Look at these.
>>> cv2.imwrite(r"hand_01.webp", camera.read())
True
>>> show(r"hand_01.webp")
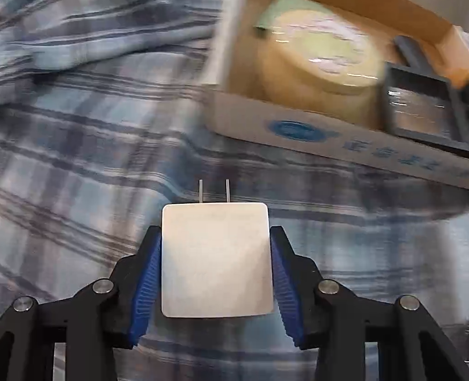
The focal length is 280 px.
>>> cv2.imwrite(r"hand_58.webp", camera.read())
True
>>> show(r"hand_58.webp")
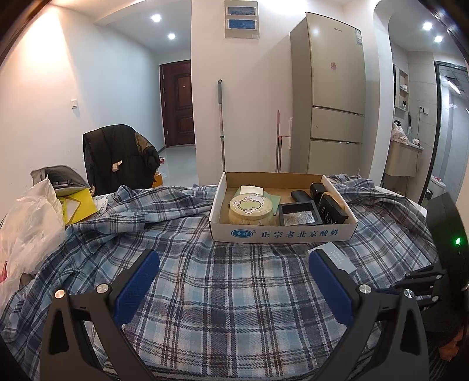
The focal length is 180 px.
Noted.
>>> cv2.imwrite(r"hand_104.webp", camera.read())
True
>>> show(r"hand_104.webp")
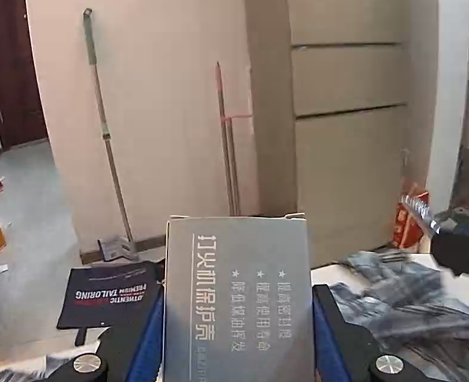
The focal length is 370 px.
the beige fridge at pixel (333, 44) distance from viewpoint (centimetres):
118.8
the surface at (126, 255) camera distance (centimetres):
175.6
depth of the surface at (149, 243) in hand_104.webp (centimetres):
183.5
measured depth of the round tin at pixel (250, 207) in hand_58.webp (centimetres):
27.6
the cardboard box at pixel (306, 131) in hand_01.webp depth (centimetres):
13.6
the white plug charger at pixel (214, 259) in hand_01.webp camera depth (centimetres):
11.2
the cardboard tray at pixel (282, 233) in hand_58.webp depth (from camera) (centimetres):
25.7
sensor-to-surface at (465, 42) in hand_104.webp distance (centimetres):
142.2
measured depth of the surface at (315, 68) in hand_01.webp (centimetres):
12.3
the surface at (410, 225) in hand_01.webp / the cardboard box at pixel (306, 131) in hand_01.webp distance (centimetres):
9.0
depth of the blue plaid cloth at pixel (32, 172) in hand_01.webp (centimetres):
13.6
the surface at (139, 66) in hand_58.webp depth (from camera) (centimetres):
235.0
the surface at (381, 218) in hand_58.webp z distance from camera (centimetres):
30.4
